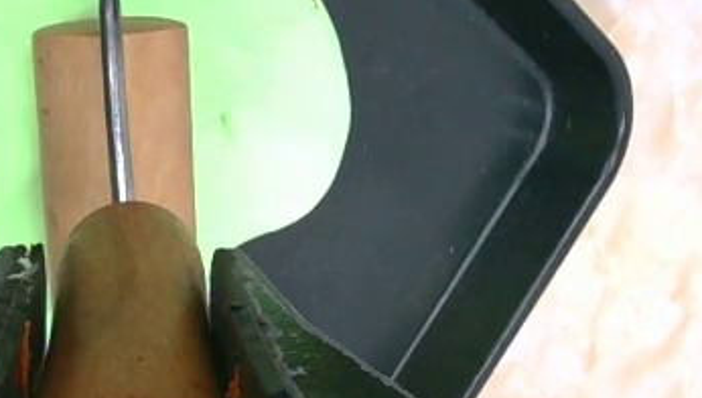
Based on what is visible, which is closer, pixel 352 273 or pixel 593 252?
pixel 352 273

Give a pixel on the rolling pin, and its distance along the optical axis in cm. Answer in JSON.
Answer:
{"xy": [72, 135], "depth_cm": 20.2}

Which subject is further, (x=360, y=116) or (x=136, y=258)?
(x=360, y=116)

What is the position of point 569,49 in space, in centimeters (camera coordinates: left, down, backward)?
(-7.5, -5.3, -33.3)

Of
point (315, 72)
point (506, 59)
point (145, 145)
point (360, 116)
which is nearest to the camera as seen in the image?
point (145, 145)

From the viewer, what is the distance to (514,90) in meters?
0.342

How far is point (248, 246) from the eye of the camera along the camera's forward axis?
291mm

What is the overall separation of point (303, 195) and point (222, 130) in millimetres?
41

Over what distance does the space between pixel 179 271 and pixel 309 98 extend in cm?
15.6

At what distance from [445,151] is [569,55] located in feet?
0.184

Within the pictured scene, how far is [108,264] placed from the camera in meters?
0.130

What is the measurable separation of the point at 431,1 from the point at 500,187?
82 millimetres

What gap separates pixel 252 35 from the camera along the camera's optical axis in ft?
0.867

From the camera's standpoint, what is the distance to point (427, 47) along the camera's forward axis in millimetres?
311

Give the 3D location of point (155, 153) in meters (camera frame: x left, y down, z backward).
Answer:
(0.048, -0.011, -0.212)

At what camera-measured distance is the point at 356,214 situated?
31.3 cm

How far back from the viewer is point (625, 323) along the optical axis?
0.423 m

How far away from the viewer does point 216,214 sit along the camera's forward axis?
10.90 inches
